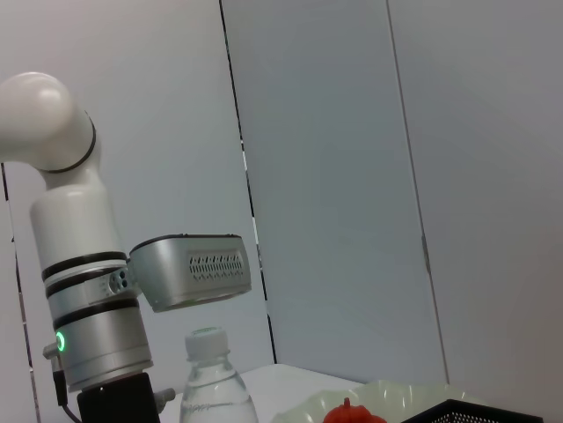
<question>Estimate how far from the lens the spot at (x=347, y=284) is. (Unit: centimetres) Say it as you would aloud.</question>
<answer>eighty centimetres</answer>
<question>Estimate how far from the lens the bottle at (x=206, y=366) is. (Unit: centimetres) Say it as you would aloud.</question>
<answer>thirty-six centimetres</answer>
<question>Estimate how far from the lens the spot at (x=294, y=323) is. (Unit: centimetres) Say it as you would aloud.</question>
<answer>ninety-three centimetres</answer>
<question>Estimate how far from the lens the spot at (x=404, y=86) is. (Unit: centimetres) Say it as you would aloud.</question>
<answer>sixty-six centimetres</answer>
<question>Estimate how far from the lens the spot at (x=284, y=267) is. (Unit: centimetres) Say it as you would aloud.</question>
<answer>ninety-four centimetres</answer>
